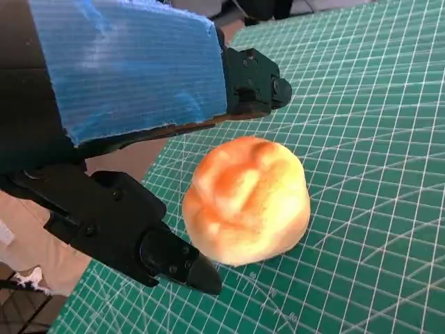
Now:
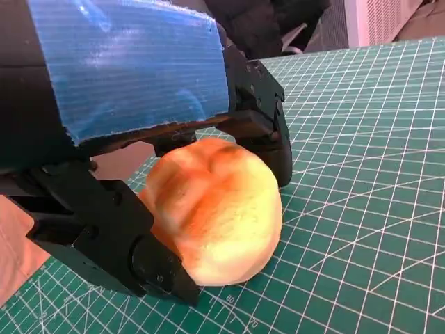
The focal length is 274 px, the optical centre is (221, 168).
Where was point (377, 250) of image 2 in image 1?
[391, 216]
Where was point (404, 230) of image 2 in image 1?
[414, 197]
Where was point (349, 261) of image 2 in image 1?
[368, 227]
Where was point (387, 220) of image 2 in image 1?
[400, 189]
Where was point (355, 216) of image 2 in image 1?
[372, 187]
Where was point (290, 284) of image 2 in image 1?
[321, 250]
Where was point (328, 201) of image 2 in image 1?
[347, 174]
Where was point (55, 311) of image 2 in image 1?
[116, 293]
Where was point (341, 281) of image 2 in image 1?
[361, 244]
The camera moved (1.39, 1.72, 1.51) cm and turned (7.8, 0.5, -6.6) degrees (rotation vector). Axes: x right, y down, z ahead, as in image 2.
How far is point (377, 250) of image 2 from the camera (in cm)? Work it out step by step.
In image 1: (391, 216)
Lens distortion: small
Corrected for the turn = (391, 216) rotated by (-7.8, -0.5, 6.6) degrees = (385, 275)
Disparity in y = 275 - 250 = 25 px
Pixels from centre = 275 - 168 = 107 px
Depth = (focal length * move down - pixels from centre * move ahead) / disparity = (274 * 1.72 - 107 * 1.51) / 25 = (471.28 - 161.57) / 25 = 309.71 / 25 = 12.4 cm
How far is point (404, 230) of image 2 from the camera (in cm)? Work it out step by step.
In image 1: (414, 197)
Lens distortion: small
Corrected for the turn = (414, 197) rotated by (-7.8, -0.5, 6.6) degrees = (409, 258)
Disparity in y = 258 - 230 = 28 px
Pixels from centre = 258 - 168 = 90 px
Depth = (focal length * move down - pixels from centre * move ahead) / disparity = (274 * 1.72 - 90 * 1.51) / 28 = (471.28 - 135.9) / 28 = 335.38 / 28 = 12.0 cm
